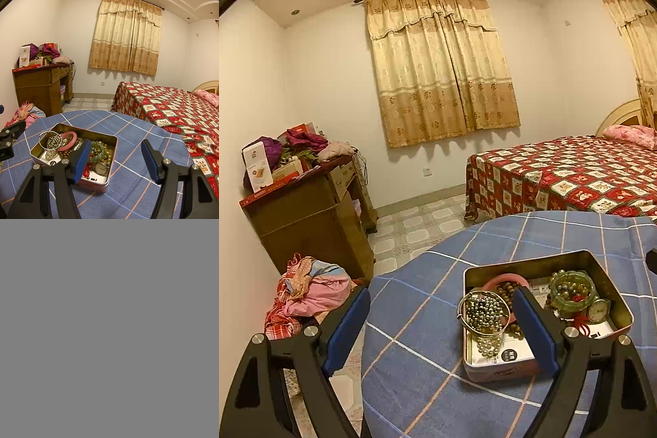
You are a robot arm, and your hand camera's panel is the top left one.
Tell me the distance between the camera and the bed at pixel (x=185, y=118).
0.50 meters

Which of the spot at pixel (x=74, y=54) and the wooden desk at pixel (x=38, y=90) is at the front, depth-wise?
the wooden desk at pixel (x=38, y=90)

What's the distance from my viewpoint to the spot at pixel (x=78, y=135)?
0.31 meters

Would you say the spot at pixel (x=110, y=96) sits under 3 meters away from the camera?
yes

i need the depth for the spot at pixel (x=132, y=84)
1.23 meters

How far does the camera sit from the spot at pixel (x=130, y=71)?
2.18 meters

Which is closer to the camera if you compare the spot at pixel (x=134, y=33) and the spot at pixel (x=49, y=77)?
the spot at pixel (x=49, y=77)

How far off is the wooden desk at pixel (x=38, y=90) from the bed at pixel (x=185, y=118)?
1.40 meters

